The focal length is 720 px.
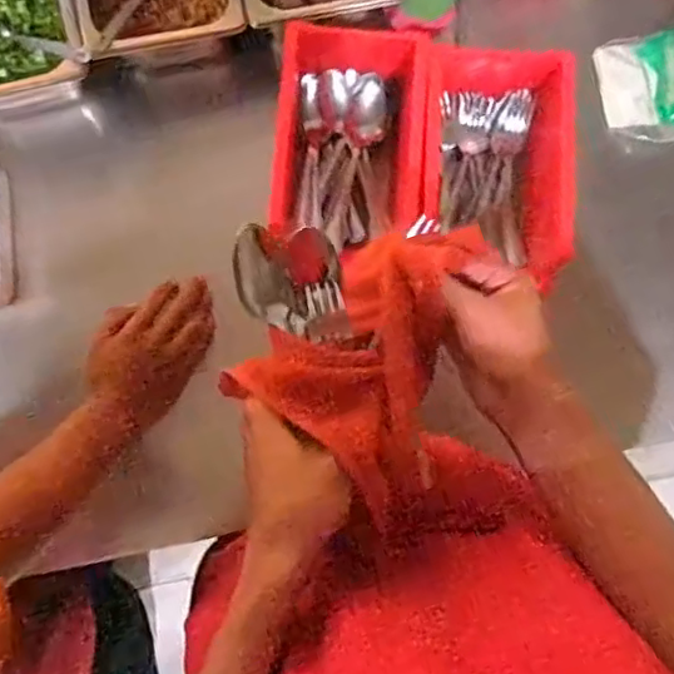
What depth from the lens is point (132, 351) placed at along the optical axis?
71.3 cm

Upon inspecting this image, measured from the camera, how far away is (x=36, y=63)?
0.701 meters

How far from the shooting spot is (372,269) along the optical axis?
488mm

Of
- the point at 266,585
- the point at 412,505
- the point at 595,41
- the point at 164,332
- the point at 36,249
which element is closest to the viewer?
the point at 266,585

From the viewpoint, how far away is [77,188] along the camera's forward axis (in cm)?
82.5

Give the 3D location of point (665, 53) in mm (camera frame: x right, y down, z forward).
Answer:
(340, -293, 723)

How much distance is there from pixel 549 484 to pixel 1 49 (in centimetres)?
66.4

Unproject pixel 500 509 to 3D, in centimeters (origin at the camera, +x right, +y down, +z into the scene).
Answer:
(9.9, 10.3, 45.9)

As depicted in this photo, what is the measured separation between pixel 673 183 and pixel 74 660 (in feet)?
2.984

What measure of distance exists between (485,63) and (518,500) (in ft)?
1.539

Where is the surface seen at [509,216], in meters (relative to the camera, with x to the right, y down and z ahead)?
(0.178, -0.127, 0.741)

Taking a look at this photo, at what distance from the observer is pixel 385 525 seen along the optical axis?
44.4cm

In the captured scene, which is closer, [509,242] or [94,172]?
[509,242]

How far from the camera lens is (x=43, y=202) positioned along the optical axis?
813mm

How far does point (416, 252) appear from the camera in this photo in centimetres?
48.6

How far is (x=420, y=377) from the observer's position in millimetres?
474

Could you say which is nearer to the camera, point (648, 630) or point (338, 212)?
point (648, 630)

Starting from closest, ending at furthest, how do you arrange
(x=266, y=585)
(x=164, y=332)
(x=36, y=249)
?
1. (x=266, y=585)
2. (x=164, y=332)
3. (x=36, y=249)

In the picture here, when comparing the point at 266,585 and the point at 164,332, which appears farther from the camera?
the point at 164,332

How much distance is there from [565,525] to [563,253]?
28.6cm

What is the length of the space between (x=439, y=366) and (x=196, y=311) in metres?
0.333

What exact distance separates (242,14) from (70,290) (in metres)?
0.387

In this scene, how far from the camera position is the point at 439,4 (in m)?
0.722
